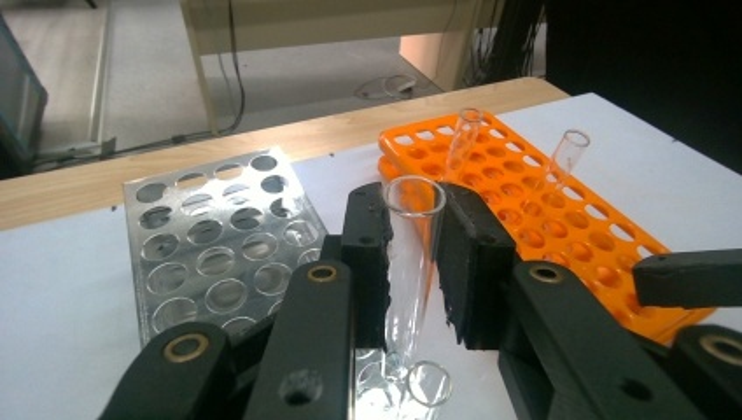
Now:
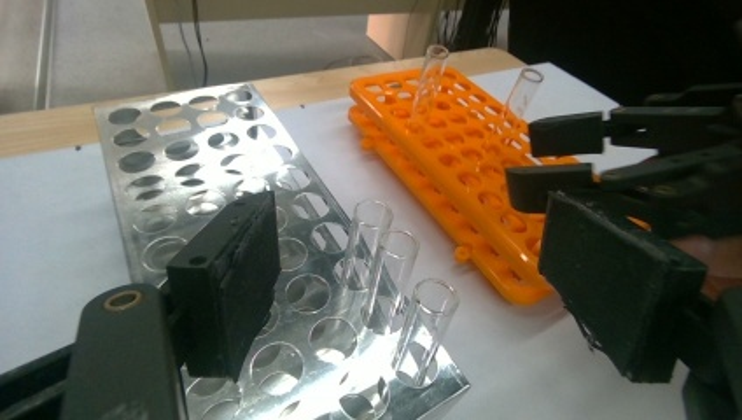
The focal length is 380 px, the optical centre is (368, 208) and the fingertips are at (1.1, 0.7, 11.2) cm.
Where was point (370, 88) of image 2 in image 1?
[400, 139]
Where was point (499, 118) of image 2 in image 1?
[542, 170]
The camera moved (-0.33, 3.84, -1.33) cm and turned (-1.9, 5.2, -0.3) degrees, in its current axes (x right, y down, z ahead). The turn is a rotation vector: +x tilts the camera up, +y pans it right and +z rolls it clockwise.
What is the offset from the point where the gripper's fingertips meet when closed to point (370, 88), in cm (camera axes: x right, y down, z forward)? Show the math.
Same point in image 1: (400, 139)
Lens distortion: small
Corrected for the turn = (400, 139) rotated by (1.9, -5.2, 0.3) degrees = (366, 126)
Parallax in y = 126 - 88 = 38 px
Pixels from centre = 126 - 208 = -82 px
Depth = (focal length × move down - pixels from centre × move ahead) / parallax = (380 × 3.84 - (-82) × (-1.33)) / 38 = (1459.2 - 109.06) / 38 = 1350.14 / 38 = 35.5 cm
Right of the camera = (x - centre x) × depth / focal length = (370 - 368) × 35.5 / 380 = 0.2 cm
Down from the camera = (y - centre y) × depth / focal length = (88 - 208) × 35.5 / 380 = -11.2 cm
From the fingertips = (right, down, depth) - fingertips = (0.2, -11.2, 35.5) - (1.1, 0.7, 11.2) = (-0.9, -11.9, 24.3) cm
Is that point where the fingertips would close? no
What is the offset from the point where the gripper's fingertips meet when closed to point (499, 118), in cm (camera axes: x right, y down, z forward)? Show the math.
Same point in image 1: (542, 170)
Lens distortion: small
Corrected for the turn = (542, 170) rotated by (1.9, -5.2, 0.3) degrees = (503, 160)
Parallax in y = 160 - 118 = 42 px
Pixels from centre = 160 - 208 = -48 px
Depth = (focal length × move down - pixels from centre × move ahead) / parallax = (380 × 3.84 - (-48) × (-1.33)) / 42 = (1459.2 - 63.84) / 42 = 1395.36 / 42 = 33.2 cm
Right of the camera = (x - centre x) × depth / focal length = (499 - 368) × 33.2 / 380 = 11.4 cm
Down from the camera = (y - centre y) × depth / focal length = (118 - 208) × 33.2 / 380 = -7.9 cm
From the fingertips = (right, down, depth) - fingertips = (11.4, -7.9, 33.2) - (1.1, 0.7, 11.2) = (10.3, -8.6, 22.0) cm
Is that point where the fingertips would close? no
